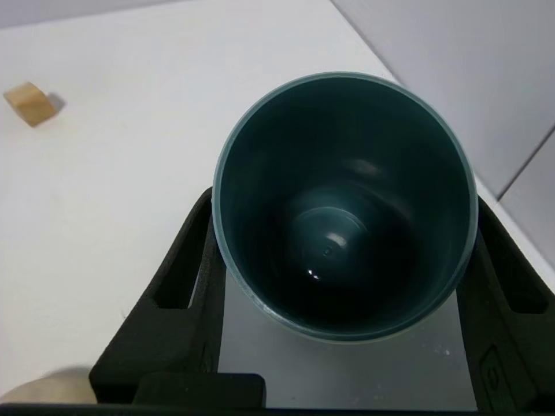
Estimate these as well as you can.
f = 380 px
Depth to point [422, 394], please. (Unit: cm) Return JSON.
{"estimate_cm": 24.5}
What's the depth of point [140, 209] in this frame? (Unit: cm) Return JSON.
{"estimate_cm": 32.7}
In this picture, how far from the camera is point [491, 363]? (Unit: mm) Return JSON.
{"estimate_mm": 86}
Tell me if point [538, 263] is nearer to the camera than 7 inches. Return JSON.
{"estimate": false}
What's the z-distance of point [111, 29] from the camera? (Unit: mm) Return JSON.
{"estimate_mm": 490}
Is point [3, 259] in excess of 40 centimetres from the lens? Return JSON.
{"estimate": false}
